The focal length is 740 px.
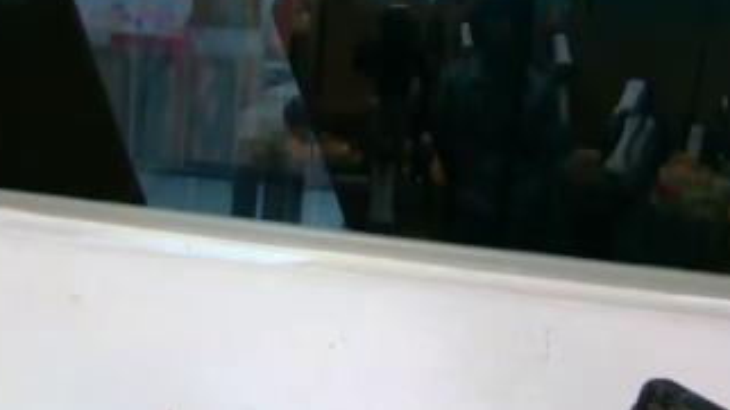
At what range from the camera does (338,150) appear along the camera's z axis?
2.377ft

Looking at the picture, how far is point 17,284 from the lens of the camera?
0.734m

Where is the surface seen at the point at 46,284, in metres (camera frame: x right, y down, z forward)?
(-0.330, 0.083, 0.733)

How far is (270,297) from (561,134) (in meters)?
0.316

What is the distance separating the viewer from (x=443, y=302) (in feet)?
2.360

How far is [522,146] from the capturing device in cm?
71.8

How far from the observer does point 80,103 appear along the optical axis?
2.364ft

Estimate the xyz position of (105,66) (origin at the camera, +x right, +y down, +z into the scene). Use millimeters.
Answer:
(-262, -139, 711)

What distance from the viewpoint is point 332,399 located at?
74.8 centimetres

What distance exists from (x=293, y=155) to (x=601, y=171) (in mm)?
290

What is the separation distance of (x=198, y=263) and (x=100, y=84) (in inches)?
8.16

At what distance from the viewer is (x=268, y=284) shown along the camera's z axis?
0.722 meters

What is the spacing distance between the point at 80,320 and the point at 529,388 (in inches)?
17.73

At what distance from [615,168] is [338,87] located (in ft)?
0.879

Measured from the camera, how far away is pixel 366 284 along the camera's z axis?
718 millimetres

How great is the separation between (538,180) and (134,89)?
404 millimetres

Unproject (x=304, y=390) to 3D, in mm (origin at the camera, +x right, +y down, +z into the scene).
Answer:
(-62, 185, 747)

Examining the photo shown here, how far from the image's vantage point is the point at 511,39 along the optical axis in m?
0.695

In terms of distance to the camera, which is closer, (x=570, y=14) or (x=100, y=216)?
(x=570, y=14)
